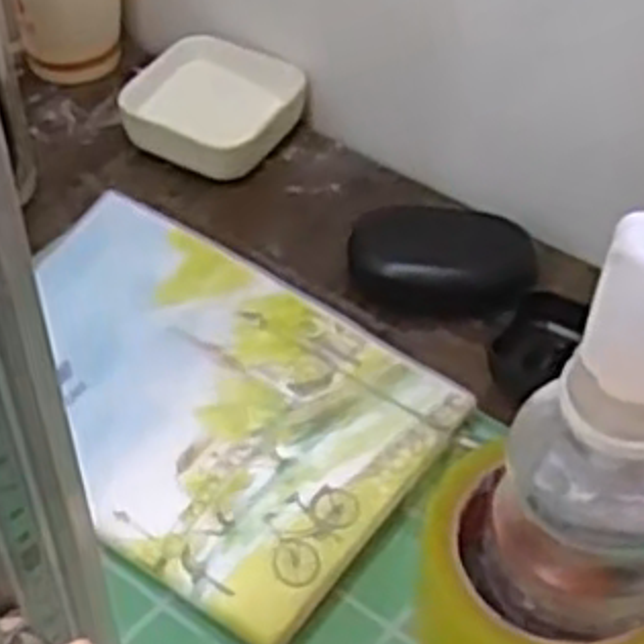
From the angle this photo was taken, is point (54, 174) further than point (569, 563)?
Yes

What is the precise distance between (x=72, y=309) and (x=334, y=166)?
0.573 ft

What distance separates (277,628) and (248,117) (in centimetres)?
28.6

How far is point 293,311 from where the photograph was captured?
1.752ft

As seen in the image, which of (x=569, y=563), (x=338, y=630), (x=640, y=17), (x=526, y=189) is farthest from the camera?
(x=526, y=189)

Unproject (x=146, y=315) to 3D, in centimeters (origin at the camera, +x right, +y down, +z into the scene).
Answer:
(-7.9, -0.3, 53.3)

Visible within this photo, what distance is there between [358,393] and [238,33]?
249 mm

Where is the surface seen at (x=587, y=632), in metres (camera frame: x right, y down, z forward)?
(0.088, 0.103, 0.400)

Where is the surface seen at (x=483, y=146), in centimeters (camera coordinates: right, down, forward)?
(7.8, -8.5, 59.1)

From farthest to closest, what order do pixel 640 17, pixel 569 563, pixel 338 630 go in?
pixel 640 17 > pixel 338 630 > pixel 569 563

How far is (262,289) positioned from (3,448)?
297 mm

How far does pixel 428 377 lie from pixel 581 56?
0.157 m

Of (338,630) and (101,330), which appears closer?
(338,630)

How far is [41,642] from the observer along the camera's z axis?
0.963 feet

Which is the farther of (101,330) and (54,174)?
(54,174)

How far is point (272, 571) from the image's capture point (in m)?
0.454

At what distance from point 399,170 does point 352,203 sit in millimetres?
33

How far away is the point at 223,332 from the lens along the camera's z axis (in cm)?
52.8

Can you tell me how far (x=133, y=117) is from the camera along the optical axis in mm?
622

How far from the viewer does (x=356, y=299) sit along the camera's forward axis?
574 mm

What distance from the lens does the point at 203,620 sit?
0.454 meters

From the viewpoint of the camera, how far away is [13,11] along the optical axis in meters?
0.648

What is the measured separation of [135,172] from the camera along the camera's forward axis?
0.634 metres
